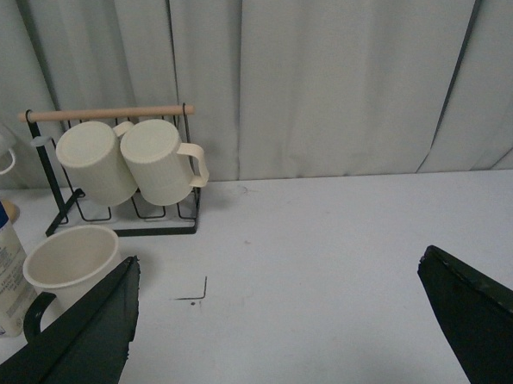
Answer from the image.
<question>Measure the sideways offset of the cup from the jaws. Use inches. A rough figure will do. Count right as positive.</question>
<answer>-8</answer>
<question>How far forward until the jaws are level with the cup? Use inches. A rough figure will do.</question>
<answer>9</answer>
<question>Teleop question: on the wrist feed, do I drive up or down to aim at the cup?</question>
<answer>down</answer>
